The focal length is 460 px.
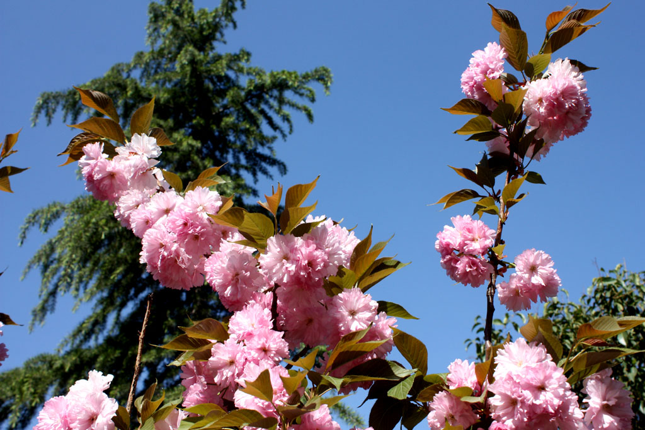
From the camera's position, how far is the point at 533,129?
127cm

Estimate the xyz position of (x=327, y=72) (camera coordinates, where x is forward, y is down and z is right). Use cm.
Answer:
(742, -232, 9)

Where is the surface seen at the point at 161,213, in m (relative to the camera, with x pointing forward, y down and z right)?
(1.16, 0.00, -0.41)

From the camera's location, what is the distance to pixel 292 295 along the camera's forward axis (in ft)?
3.06

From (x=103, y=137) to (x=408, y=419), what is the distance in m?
1.11

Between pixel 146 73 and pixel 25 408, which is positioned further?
pixel 146 73

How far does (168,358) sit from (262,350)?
6598 mm

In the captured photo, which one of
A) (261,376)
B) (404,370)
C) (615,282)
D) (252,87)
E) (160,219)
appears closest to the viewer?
(261,376)

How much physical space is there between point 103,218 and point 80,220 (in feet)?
1.78

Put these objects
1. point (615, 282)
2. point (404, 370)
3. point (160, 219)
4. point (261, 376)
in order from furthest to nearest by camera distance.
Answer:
point (615, 282) > point (160, 219) > point (404, 370) > point (261, 376)

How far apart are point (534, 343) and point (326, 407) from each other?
40 cm

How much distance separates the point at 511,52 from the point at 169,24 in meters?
7.79

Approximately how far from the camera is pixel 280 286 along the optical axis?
0.93 meters

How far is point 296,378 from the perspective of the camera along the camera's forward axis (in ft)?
2.38

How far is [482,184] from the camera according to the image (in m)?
1.24

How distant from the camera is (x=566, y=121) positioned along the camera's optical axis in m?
1.23

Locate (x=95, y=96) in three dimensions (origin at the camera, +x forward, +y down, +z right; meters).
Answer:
(1.28, -0.33, -0.64)

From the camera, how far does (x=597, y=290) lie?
11.8ft

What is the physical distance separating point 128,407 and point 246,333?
257mm

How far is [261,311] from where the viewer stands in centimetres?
89

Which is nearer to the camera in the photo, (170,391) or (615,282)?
(615,282)

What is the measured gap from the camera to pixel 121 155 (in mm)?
1261

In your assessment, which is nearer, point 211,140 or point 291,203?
point 291,203
